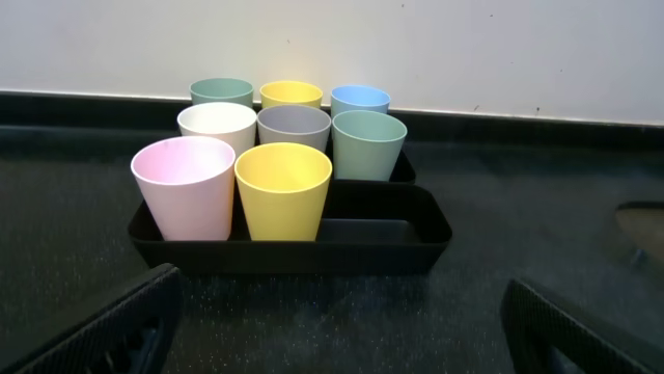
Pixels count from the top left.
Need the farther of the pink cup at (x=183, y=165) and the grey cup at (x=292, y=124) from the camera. the grey cup
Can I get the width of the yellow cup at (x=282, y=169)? 6.3 cm
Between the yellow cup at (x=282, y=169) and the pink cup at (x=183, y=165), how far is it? 8.4 cm
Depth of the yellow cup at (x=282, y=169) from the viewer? 29.5 cm
